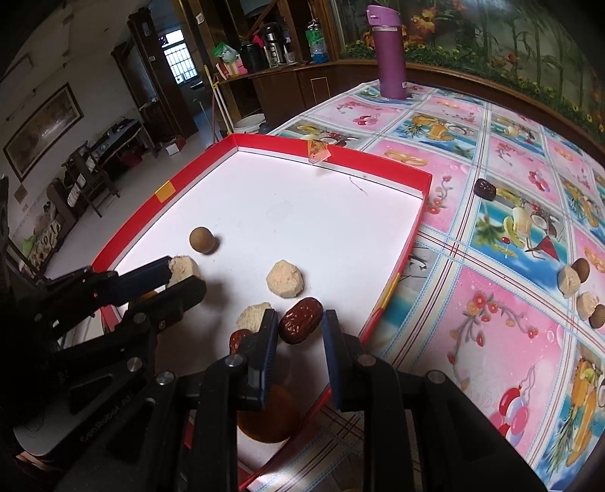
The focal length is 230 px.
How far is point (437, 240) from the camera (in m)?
0.165
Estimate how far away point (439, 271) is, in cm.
14.9
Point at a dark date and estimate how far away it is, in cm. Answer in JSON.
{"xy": [485, 187], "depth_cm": 16.9}
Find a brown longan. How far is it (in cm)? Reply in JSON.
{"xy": [202, 239], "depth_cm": 17.6}
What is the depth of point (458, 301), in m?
0.132
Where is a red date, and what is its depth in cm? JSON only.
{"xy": [301, 321], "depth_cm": 11.5}
